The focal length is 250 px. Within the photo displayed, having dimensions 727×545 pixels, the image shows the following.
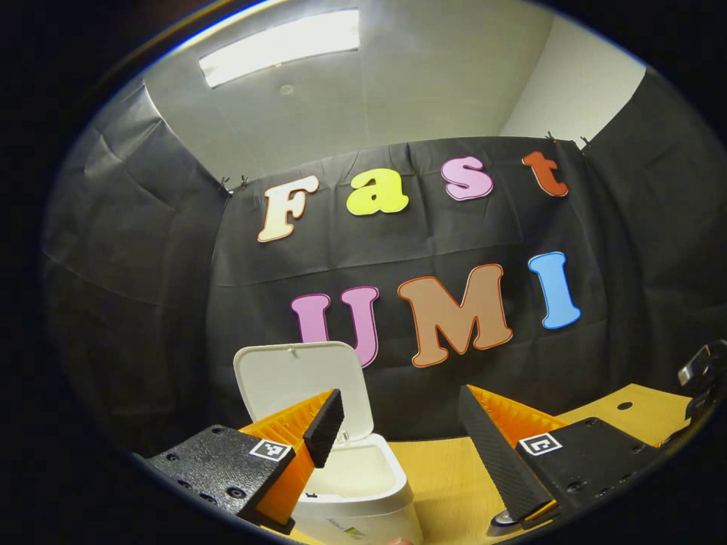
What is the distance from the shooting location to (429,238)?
0.752 m

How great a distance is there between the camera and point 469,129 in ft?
5.217

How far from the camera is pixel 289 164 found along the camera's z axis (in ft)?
6.539

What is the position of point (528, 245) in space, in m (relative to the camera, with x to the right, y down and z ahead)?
(0.525, -0.101, 0.630)

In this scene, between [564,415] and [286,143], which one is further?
[286,143]

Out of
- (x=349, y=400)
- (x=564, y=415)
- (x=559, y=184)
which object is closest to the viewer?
(x=349, y=400)

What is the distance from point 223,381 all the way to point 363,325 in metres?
0.617

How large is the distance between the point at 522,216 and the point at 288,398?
84.9 cm

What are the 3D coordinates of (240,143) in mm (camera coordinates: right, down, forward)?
(-1121, -1250, 1598)

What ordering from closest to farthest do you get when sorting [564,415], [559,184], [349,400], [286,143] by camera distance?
[349,400]
[564,415]
[559,184]
[286,143]

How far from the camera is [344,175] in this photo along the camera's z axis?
90.6cm

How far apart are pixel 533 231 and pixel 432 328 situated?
496 millimetres

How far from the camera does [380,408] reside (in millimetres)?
657

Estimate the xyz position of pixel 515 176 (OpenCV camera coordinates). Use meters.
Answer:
(0.543, -0.409, 0.685)

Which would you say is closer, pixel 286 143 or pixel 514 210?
pixel 514 210

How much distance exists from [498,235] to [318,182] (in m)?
0.734

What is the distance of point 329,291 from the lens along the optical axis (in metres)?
0.788

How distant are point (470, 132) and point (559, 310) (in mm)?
1918

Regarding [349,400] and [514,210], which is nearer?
[349,400]

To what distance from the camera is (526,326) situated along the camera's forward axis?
0.592 meters

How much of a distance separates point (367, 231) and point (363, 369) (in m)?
0.519

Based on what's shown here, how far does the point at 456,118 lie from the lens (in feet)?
4.877

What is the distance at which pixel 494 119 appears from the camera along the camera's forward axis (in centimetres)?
141.1
